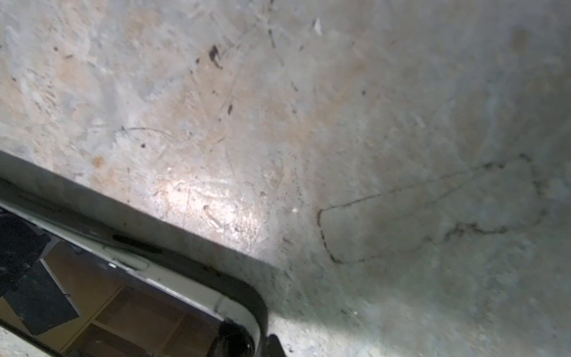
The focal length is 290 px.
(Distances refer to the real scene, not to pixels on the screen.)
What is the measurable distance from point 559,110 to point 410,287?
55 millimetres

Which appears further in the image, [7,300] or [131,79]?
[7,300]

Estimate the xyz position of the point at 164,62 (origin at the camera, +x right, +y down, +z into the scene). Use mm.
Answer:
(-36, -33, 84)

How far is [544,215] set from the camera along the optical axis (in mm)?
84

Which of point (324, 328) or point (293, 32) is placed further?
point (324, 328)

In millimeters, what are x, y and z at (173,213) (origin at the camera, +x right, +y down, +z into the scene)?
(-40, 12, 100)

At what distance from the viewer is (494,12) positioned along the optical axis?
7.2 centimetres

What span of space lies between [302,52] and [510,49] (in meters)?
0.046

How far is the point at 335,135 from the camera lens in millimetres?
84

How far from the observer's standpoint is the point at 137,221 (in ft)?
0.339

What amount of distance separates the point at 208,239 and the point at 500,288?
87 mm

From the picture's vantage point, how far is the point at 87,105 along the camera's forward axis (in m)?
0.092

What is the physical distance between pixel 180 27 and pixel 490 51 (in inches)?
3.02

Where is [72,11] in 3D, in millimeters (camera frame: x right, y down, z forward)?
(-66, -48, 83)

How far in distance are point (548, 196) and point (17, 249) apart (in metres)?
0.172

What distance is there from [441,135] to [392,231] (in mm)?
28

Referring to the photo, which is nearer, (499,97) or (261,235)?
(499,97)

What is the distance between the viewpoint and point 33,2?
0.084 m

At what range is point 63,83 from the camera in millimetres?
91

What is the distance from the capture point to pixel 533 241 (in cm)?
8.6

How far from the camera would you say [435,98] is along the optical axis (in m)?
0.078
